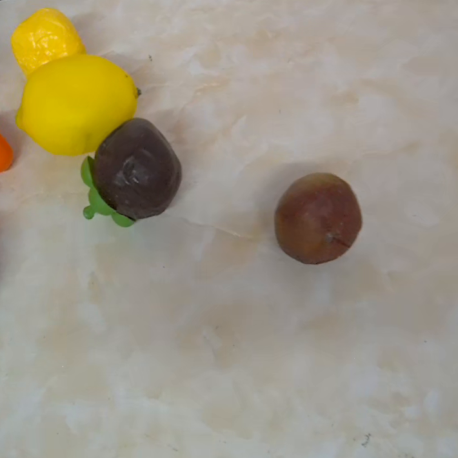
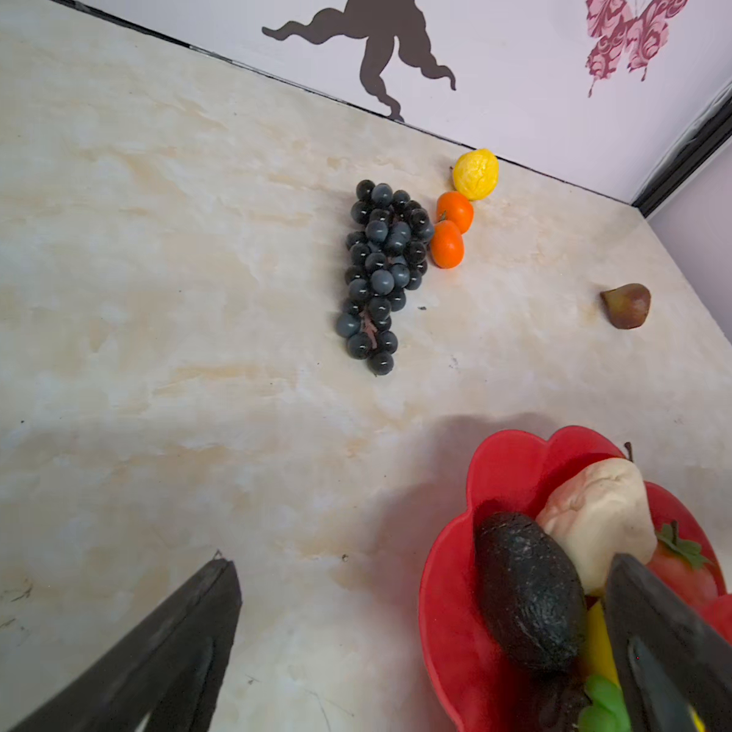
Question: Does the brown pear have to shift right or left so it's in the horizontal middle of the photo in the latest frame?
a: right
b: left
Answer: b: left

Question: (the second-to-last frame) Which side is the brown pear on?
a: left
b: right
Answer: b: right

